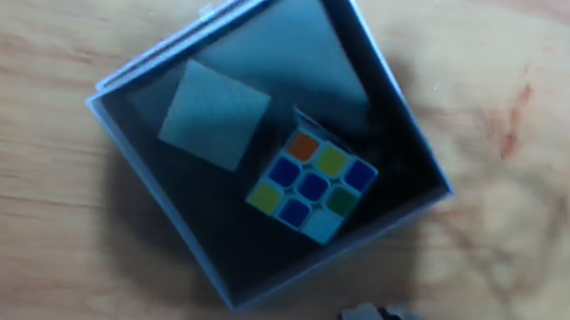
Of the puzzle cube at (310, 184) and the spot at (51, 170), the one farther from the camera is the spot at (51, 170).
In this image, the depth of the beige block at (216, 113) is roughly 14 in.
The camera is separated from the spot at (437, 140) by 17 in.
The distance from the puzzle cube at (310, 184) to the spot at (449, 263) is 6 in.
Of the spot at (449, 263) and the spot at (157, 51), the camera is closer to the spot at (157, 51).
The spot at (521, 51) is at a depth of 16 in.
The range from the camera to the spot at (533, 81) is 16 in.
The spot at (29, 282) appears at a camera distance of 17 in.
